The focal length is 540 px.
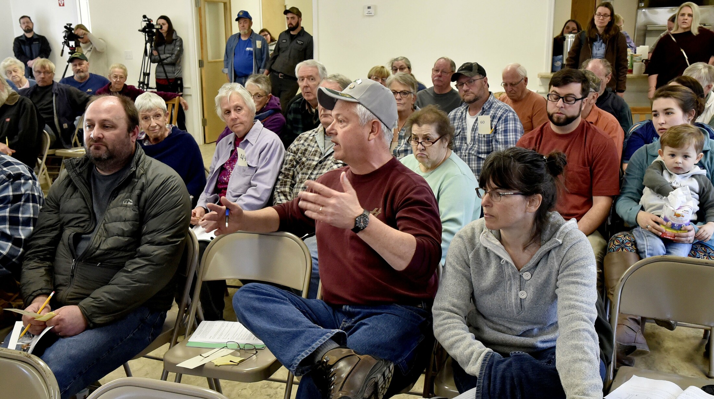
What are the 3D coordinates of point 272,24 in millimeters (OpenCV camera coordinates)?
(-1554, -3231, 9961)

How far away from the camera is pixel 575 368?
131cm

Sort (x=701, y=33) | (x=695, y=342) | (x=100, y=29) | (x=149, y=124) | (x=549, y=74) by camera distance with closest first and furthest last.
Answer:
(x=695, y=342)
(x=149, y=124)
(x=701, y=33)
(x=549, y=74)
(x=100, y=29)

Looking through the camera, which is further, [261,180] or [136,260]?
[261,180]

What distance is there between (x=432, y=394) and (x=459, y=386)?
29cm

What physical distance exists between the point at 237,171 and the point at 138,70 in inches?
233

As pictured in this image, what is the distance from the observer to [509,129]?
130 inches

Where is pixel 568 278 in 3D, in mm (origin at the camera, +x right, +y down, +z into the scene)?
(563, 210, 1439)

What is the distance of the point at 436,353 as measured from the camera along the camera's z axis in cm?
175

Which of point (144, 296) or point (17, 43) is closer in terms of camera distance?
point (144, 296)

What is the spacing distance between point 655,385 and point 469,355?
1.71 feet

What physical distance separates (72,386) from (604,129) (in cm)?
306

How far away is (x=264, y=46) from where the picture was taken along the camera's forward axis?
759 cm

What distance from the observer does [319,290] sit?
6.26 ft

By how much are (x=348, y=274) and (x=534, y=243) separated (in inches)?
22.5

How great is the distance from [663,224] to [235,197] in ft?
7.12

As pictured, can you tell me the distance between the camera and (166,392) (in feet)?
3.47

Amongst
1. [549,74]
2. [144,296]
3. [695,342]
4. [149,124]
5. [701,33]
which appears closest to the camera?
[144,296]

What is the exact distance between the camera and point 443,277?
64.3 inches

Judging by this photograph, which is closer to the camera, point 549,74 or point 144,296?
point 144,296

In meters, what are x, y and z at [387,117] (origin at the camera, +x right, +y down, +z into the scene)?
(0.10, -0.27, 1.80)

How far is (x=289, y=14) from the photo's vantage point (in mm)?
6832

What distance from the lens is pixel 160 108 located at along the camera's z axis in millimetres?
3256
